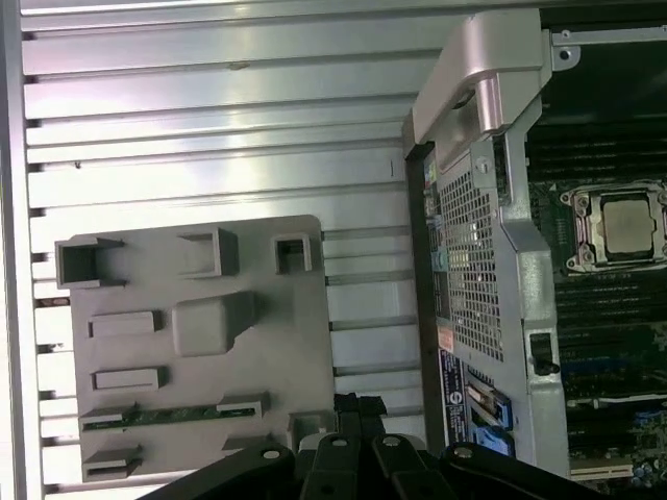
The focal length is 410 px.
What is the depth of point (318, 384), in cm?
35.3
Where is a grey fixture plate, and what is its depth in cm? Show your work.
Pixel: (282, 345)
Opposite edges: (74, 359), (329, 328)
Span in the image = sqrt((329 - 74)^2 + (359 - 328)^2) = 257 px
Real span: about 21.8 cm
Distance = focal length * real span / span in the image = 410 * 21.8 / 257 = 34.8 cm
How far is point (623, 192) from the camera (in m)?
0.345
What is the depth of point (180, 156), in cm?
36.5
